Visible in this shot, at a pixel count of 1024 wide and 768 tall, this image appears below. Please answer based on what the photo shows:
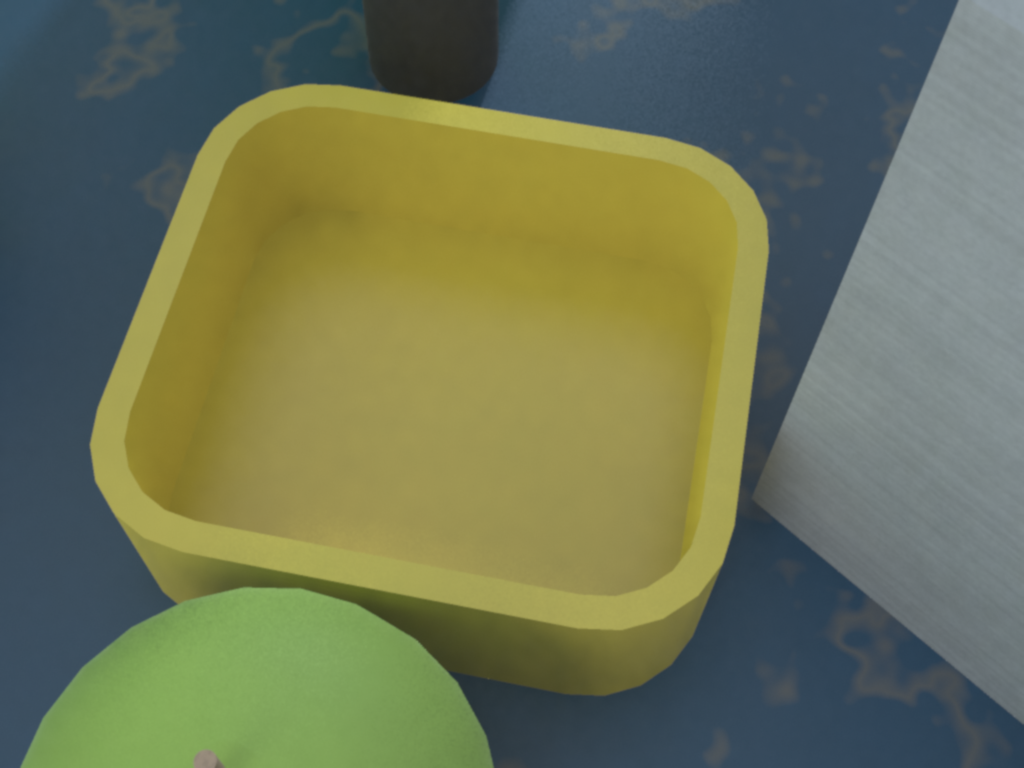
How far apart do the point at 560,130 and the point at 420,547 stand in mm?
76

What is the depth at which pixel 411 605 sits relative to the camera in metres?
0.193

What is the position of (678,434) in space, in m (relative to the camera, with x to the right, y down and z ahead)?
(0.030, 0.009, 0.236)

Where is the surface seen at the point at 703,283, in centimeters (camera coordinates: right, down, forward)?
(3.6, -1.9, 24.7)

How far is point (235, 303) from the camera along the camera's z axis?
0.247 metres

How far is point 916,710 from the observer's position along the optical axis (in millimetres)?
216

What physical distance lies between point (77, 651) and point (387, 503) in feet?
0.185

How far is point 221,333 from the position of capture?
24.2 centimetres

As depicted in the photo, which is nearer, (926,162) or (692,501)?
(926,162)

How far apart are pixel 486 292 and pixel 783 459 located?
0.219 ft

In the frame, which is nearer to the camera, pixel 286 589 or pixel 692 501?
pixel 286 589

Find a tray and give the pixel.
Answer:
[446,379]

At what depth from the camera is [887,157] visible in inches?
10.67

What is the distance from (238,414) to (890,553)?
0.114 metres

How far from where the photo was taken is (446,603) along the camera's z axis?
189 mm

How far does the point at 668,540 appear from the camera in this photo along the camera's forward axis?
227 mm

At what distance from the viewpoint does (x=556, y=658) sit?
0.201 metres

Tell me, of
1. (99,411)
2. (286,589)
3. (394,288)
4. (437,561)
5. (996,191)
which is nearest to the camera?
(996,191)
